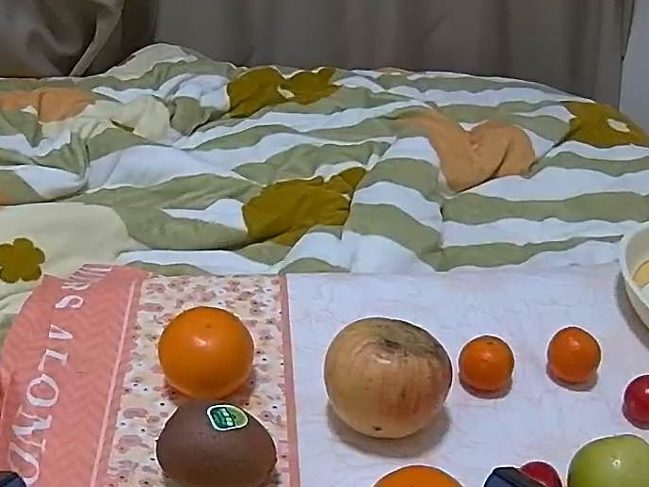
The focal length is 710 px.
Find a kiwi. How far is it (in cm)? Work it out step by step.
Position in the image: (218, 449)
Endpoints: (160, 435), (275, 463)
Span in the image = sqrt((275 - 160)**2 + (463 - 435)**2) = 118 px
Physical span ~ 6.2 cm
Distance from the camera = focal length * physical span / span in the image = 710 * 6.2 / 118 = 37.3 cm
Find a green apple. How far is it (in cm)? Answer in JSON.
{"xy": [615, 475], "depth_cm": 32.1}
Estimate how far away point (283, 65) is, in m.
1.582
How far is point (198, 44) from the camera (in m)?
1.522
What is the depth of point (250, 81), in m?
1.320
